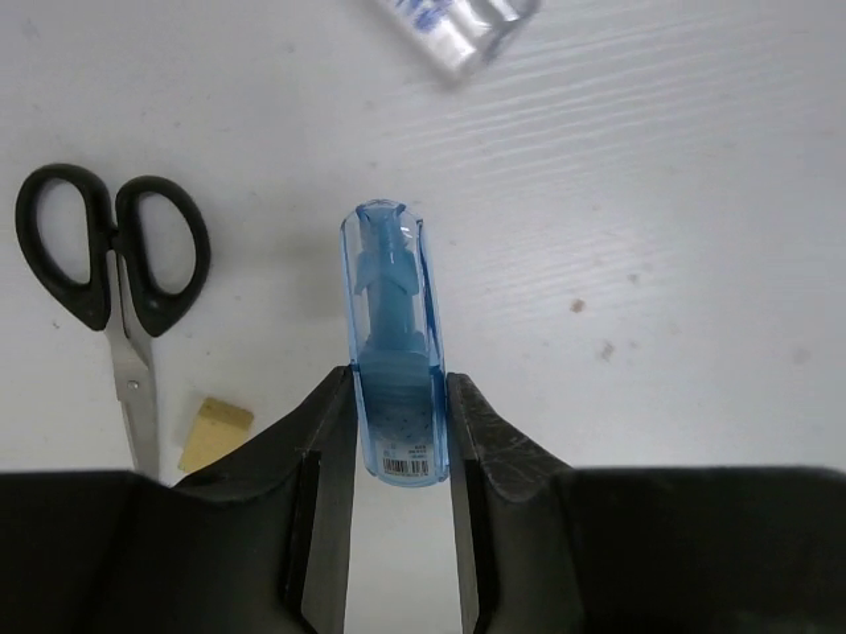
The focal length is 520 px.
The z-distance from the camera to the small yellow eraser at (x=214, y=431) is 0.21 metres.
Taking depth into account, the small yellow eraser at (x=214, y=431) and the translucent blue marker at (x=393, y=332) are 0.12 metres apart.
